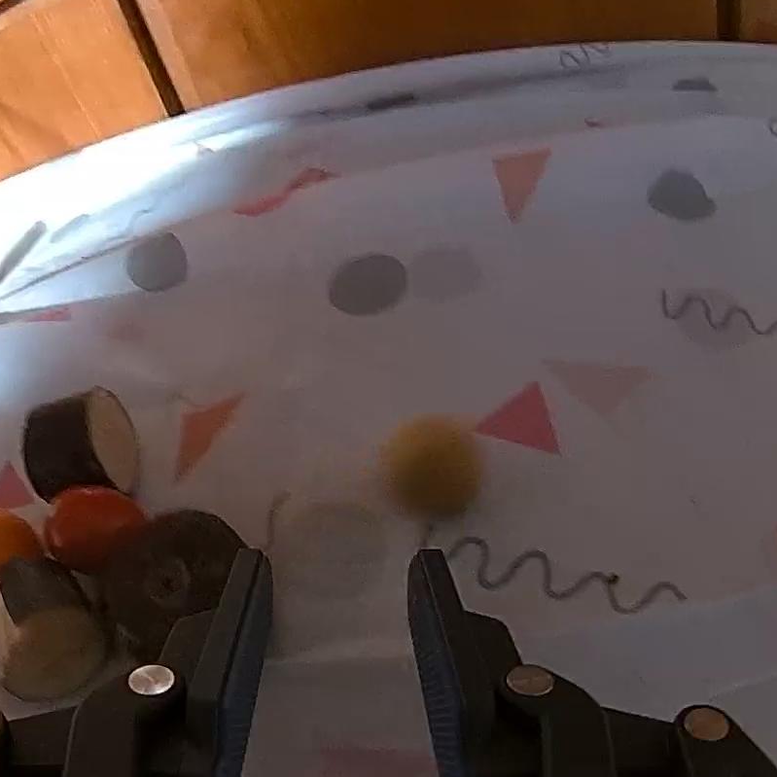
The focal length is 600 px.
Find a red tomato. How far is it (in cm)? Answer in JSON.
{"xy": [84, 524], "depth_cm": 15.4}
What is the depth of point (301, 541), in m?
0.162
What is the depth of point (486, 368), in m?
0.187
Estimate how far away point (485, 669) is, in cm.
8.2
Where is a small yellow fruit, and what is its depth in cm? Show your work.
Location: (429, 458)
Edges: (384, 476), (481, 459)
Apparent span = √((481 - 384)² + (476 - 459)²) = 98 px
Real span ≈ 2.8 cm
Depth = focal length · real span / apparent span = 600 · 2.8 / 98 = 17.1 cm
